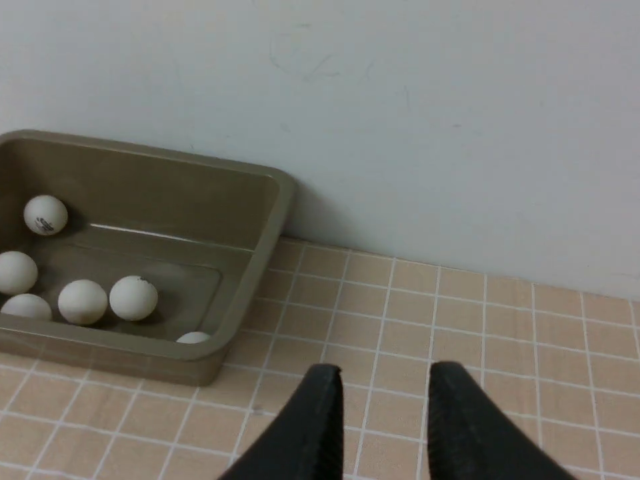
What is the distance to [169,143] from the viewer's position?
2.012 ft

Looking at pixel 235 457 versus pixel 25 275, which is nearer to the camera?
pixel 235 457

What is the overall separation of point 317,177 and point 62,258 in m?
0.269

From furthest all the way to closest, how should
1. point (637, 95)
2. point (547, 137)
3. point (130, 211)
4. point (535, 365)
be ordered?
point (130, 211)
point (535, 365)
point (547, 137)
point (637, 95)

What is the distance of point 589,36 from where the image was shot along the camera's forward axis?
0.425 m

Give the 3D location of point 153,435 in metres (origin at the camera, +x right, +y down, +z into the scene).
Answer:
(-0.131, 0.155, 0.490)

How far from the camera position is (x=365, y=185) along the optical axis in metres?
0.582

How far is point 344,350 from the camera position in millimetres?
546

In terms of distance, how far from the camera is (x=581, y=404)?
0.501m

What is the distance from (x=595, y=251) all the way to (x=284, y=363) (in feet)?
1.019

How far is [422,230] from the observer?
0.601 metres

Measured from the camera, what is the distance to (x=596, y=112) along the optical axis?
0.464 m

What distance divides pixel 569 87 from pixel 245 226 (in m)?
0.331

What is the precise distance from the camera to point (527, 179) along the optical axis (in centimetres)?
52.5

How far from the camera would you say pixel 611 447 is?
18.60 inches

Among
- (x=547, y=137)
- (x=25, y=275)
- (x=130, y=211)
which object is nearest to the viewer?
(x=547, y=137)

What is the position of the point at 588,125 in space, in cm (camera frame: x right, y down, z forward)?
(21.5, -9.2, 47.4)

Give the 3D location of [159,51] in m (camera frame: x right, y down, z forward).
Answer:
(-0.138, -0.162, 0.539)

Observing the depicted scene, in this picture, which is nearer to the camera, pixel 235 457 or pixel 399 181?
pixel 235 457

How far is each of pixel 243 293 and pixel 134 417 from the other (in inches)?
5.44

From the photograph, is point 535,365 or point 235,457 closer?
point 235,457

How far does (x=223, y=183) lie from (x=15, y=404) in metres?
0.257

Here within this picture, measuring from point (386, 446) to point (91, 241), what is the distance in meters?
0.371
